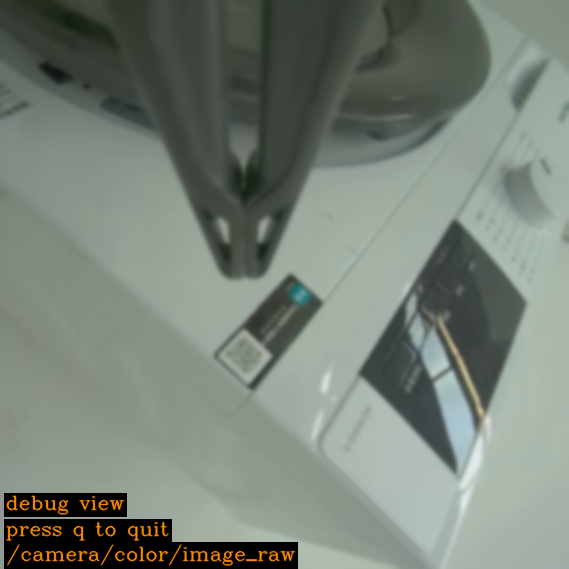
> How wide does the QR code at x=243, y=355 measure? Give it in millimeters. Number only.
21
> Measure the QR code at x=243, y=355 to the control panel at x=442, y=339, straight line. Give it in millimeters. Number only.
127
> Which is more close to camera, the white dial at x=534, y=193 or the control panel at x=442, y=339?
control panel
